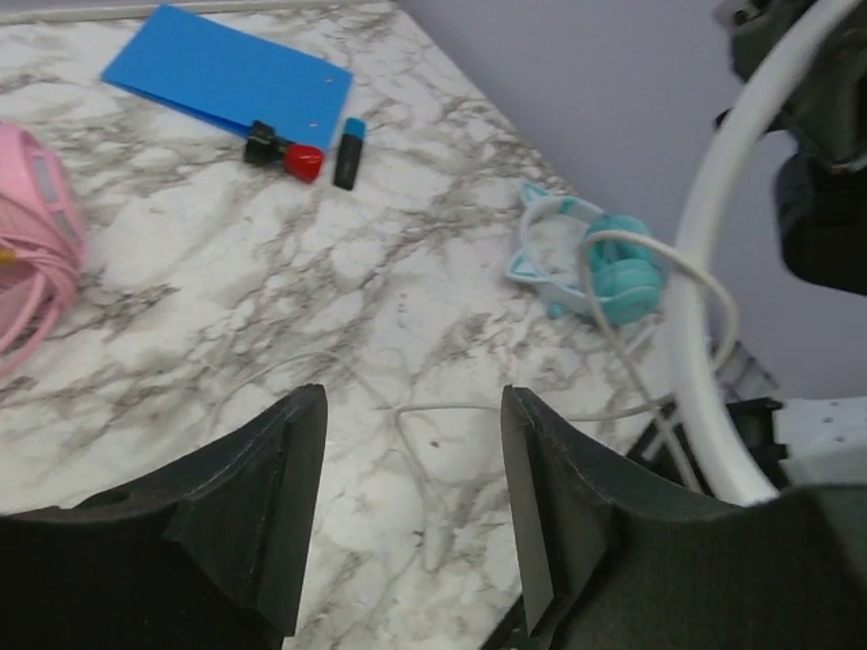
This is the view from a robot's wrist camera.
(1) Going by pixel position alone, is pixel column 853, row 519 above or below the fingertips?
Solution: Below
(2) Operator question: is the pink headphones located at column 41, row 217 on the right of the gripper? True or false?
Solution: False
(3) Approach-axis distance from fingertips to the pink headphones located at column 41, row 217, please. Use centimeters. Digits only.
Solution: 19.3
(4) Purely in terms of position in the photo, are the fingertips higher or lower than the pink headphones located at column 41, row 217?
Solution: Lower
